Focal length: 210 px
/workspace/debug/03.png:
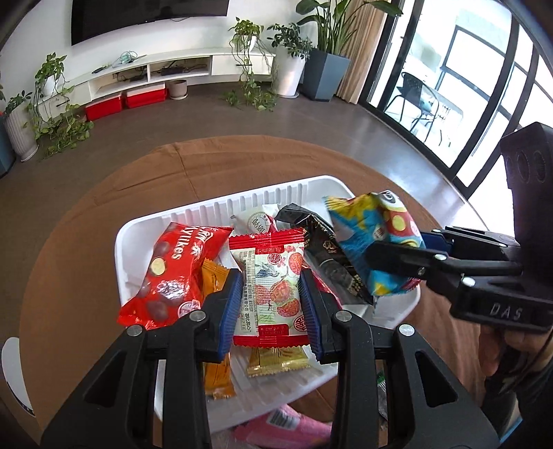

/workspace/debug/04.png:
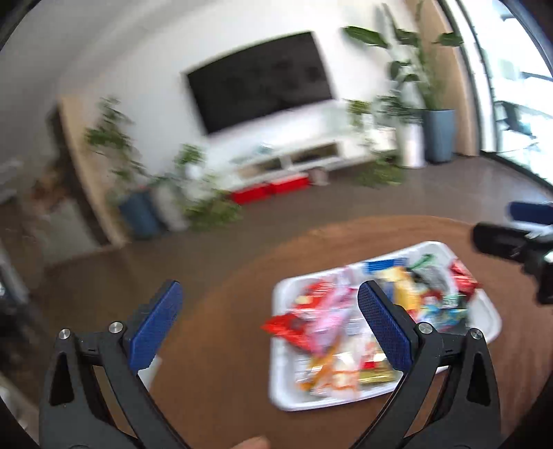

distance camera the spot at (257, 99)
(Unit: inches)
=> 72.7 in.
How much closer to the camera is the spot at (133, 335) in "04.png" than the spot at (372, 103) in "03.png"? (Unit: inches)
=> 96.2 in.
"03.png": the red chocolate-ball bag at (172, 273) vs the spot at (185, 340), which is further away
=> The red chocolate-ball bag at (172, 273).
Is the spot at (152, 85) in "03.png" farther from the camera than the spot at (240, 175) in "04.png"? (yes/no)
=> No.
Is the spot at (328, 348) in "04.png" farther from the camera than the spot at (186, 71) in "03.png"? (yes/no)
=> No.
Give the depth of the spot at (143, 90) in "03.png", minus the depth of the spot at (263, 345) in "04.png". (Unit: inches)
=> 41.0 in.
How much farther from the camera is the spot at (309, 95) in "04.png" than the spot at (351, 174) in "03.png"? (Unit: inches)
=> 57.2 in.
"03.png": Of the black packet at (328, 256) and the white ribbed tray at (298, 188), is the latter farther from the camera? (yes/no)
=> Yes.
